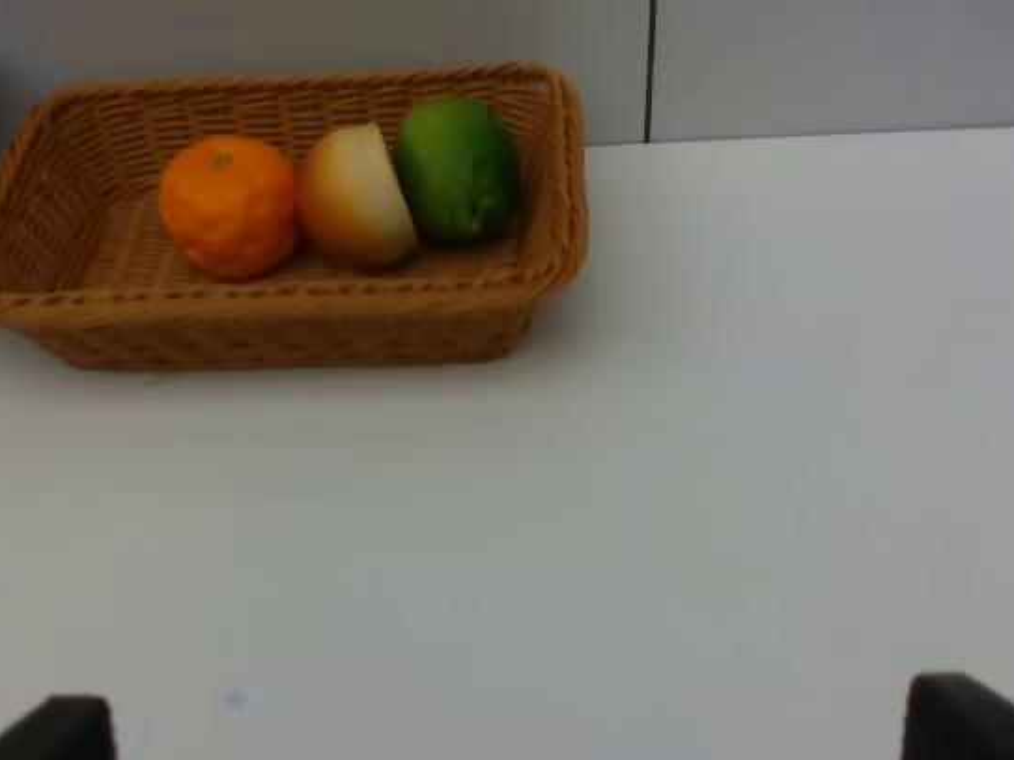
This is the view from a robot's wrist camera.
Question: Would a computed width ratio of the tan basket at [64, 256] over the green fruit at [454, 150] above one be a mistake? Return JSON.
Answer: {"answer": "no"}

Question: Would a photo of the green fruit at [454, 150] taken from the same distance as one of the tan basket at [64, 256] show it smaller? Return JSON.
Answer: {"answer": "yes"}

Question: To slide the tan basket at [64, 256] away from the centre of the photo, which side of it should I push, right or left? Return JSON.
Answer: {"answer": "right"}

